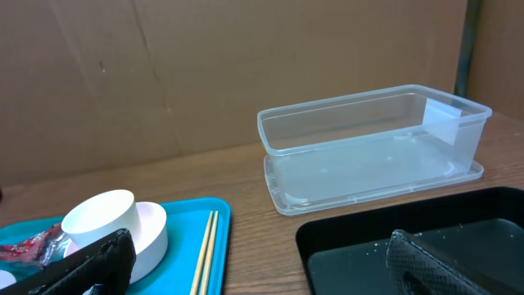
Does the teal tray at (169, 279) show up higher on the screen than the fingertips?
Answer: No.
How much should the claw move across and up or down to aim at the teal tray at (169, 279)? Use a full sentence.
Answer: For the TCP to aim directly at the teal tray at (169, 279), the required in-plane correction is 4.3 inches to the left and 8.0 inches down.
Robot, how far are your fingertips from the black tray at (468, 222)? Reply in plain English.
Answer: Distance from the fingertips to the black tray at (468, 222): 13.7 inches.
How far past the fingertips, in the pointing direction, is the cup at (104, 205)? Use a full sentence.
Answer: To be level with the cup at (104, 205), the gripper must still advance 7.7 inches.
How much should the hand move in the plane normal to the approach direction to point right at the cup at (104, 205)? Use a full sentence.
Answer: The in-plane displacement from the gripper axis to the cup at (104, 205) amounts to 7.7 inches to the left and 5.2 inches down.
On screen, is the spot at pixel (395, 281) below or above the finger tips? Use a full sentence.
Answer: In the 2D image, the spot at pixel (395, 281) is below the finger tips.
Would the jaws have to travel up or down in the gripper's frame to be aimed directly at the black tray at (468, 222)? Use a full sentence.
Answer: To aim directly at the black tray at (468, 222), the end effector must shift, in its own frame, down.
